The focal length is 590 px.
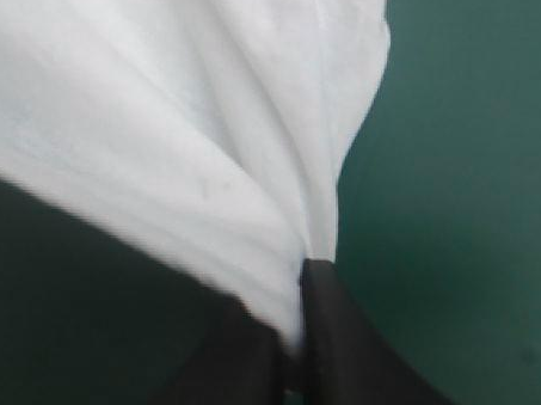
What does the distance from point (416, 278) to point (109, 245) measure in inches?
3.03

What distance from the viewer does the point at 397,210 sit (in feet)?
0.48

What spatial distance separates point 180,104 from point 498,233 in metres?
0.08

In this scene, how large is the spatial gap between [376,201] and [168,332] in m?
0.06

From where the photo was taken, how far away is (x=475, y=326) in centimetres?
15.0

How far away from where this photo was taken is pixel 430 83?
0.14 metres

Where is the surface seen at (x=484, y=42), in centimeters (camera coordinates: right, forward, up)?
(5.2, 14.2, 3.9)

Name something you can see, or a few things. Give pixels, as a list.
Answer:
- T-shirt (136, 79)

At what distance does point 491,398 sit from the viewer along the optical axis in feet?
0.50

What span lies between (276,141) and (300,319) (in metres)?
0.04

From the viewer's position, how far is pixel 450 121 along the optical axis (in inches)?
5.68

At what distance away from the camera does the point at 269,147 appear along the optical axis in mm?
130

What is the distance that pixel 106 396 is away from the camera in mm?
155

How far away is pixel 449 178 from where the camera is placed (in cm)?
14.6

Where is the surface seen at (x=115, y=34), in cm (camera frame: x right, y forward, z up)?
(-3.6, 13.4, 3.9)
